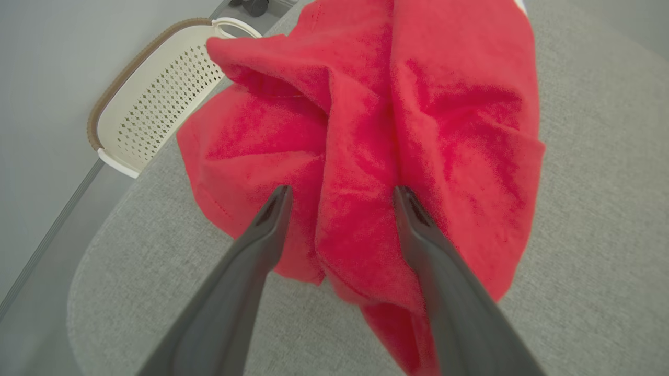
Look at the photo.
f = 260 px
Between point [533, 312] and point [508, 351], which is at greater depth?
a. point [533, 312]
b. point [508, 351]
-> a
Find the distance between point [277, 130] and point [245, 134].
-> 1.9 cm
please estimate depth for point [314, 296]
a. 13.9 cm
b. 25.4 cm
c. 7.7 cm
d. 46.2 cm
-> a
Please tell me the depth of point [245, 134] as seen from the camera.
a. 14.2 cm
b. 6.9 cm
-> a
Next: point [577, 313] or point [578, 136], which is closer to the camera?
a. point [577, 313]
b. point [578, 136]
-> a
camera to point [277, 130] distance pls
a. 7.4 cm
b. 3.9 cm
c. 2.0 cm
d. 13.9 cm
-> d
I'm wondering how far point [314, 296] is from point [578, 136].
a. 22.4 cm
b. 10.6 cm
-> a
